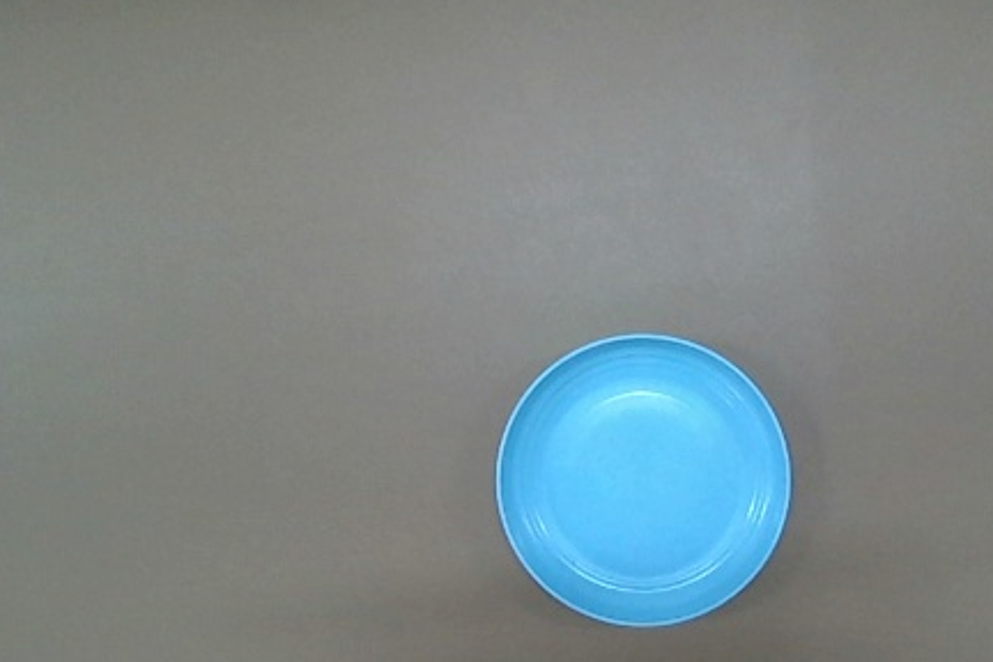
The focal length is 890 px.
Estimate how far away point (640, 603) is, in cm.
60.8
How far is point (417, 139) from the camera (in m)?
0.619
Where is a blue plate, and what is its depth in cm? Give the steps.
Position in the image: (640, 467)
Opposite edges: (497, 480), (789, 480)
Apparent size = 789 − 497 = 292 px
Physical size ≈ 19.6 cm
Depth = focal length × physical size ÷ apparent size = 890 × 19.6 ÷ 292 = 59.7 cm
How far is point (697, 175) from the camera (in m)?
0.613
